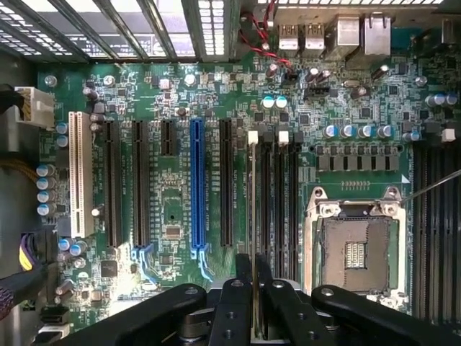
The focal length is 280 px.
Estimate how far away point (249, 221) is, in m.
0.206
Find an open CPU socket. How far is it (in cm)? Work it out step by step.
Position in the image: (354, 252)
Edge pixels: (304, 248), (405, 247)
Apparent size = √((405 - 304)² + (248 - 247)²) = 101 px
Actual size ≈ 7.7 cm
Distance from the camera = focal length × actual size / apparent size = 280 × 7.7 / 101 = 21.3 cm
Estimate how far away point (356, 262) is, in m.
0.209
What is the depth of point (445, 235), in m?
0.206
